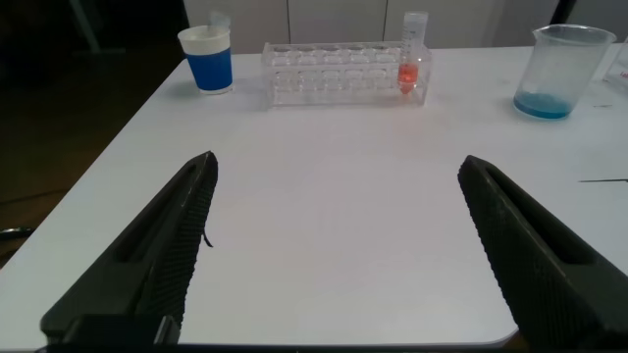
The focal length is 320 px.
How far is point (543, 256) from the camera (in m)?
0.079
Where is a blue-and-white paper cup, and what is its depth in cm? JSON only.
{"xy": [206, 43], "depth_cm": 46.1}
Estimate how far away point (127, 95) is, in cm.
230.9
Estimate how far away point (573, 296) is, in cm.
6.9
